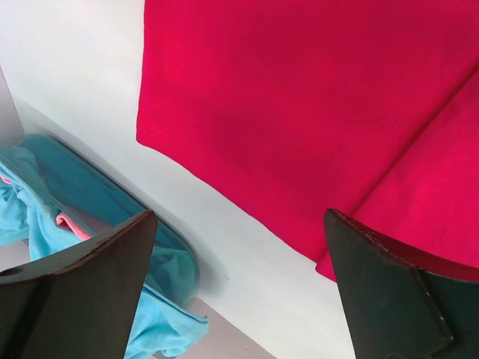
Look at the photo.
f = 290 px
Q: depth from camera for the red cloth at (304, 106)
Report lengths in mm. Tell me briefly.
A: 176 mm, roughly.
Q: Which direction and how far sideways to align the fingertips with the red cloth (mm)? Tell me briefly.
A: 40 mm right to line up with the red cloth.
